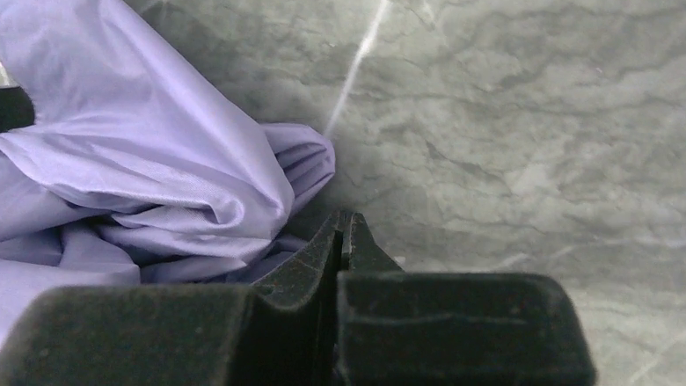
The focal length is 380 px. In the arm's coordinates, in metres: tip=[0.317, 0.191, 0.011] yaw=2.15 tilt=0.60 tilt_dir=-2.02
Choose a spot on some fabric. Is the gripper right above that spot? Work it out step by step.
Fabric: pixel (142, 157)
Where the gripper would land: (352, 216)
Offset right in the image ≈ -0.068 m
Offset up in the image ≈ 0.027 m
Image right, in the arm's axes = (cos(yaw), sin(yaw)) = (cos(2.15), sin(2.15)) = (-0.547, 0.837)
Image up, in the arm's axes = (-sin(yaw), cos(yaw)) = (-0.837, -0.547)
Move = offset right × image right + offset up × image up = -0.068 × (-0.547, 0.837) + 0.027 × (-0.837, -0.547) = (0.015, -0.072) m
New position = tip + move = (0.317, 0.191) + (0.015, -0.072) = (0.332, 0.119) m
Length of the move = √(0.015² + (-0.072)²) = 0.074 m
Lined up (within 0.02 m)? 0.074 ≥ 0.02, so no
